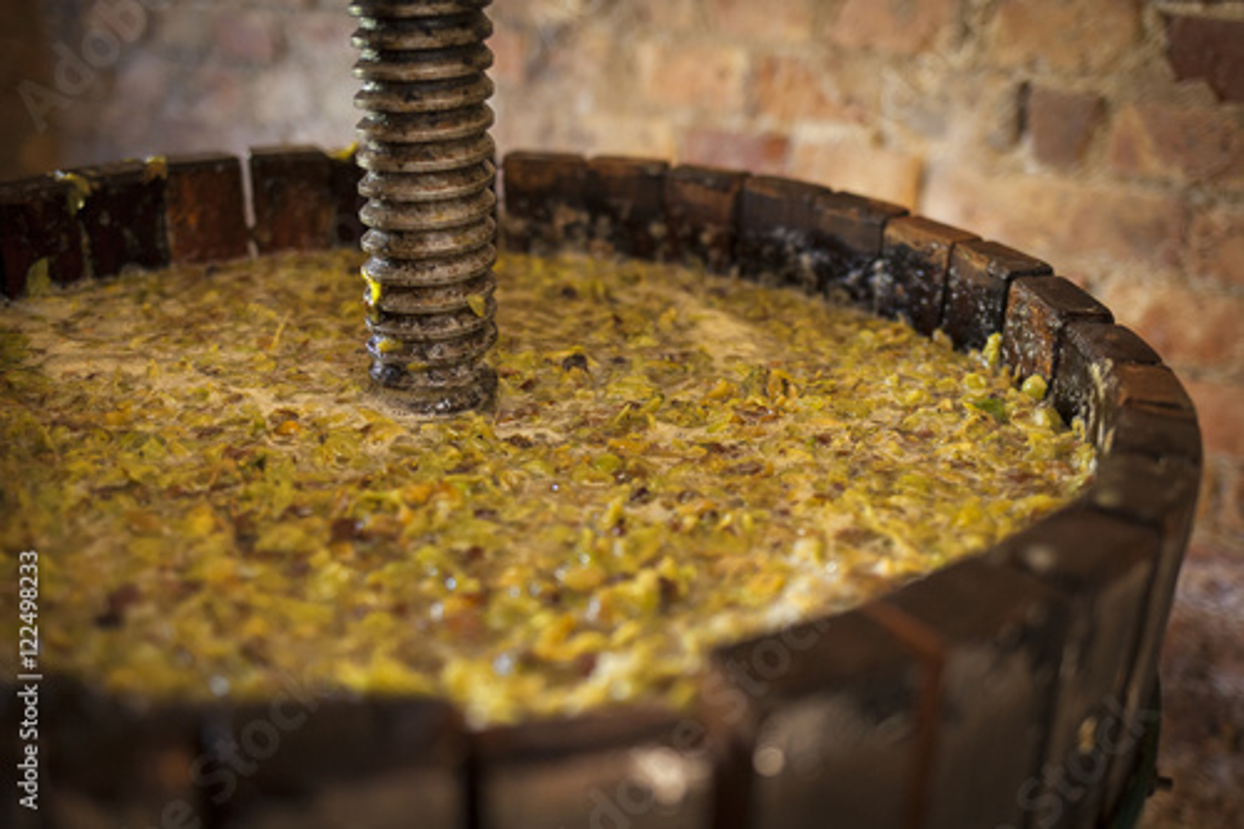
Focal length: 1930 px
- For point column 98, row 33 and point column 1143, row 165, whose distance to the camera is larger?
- Point column 98, row 33
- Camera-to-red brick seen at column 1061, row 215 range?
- 1.60 m
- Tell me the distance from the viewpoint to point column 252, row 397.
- 1.17 m
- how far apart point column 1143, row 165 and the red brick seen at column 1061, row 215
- 0.08 m
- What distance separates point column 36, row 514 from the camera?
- 1.05 m
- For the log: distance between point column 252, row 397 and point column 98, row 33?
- 0.92 m
